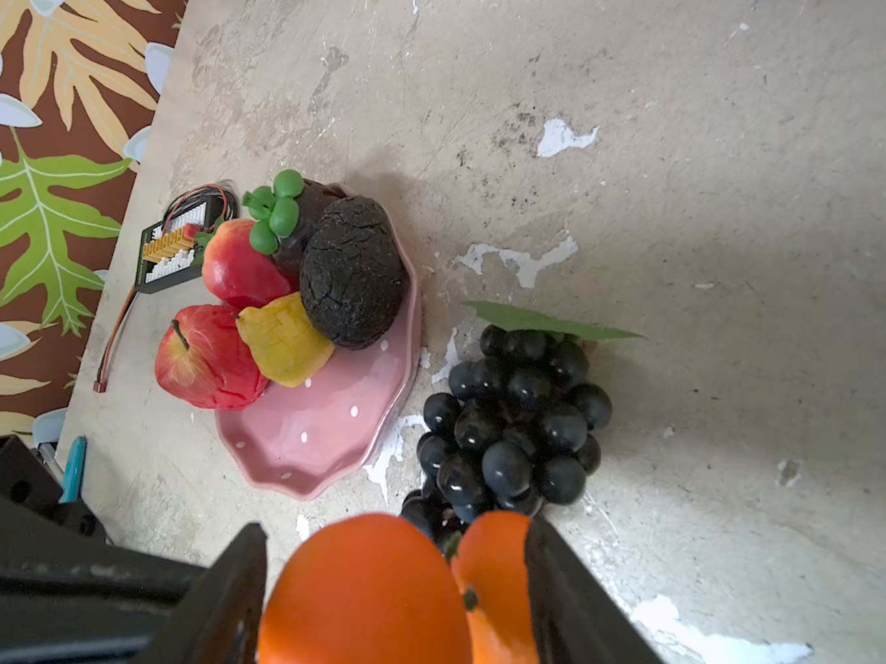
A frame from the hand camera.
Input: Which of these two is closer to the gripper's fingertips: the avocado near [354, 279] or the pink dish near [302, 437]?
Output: The avocado
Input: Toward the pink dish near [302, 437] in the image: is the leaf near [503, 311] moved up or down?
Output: Down
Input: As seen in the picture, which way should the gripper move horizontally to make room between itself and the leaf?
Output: Left
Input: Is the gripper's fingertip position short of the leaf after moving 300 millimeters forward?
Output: Nope
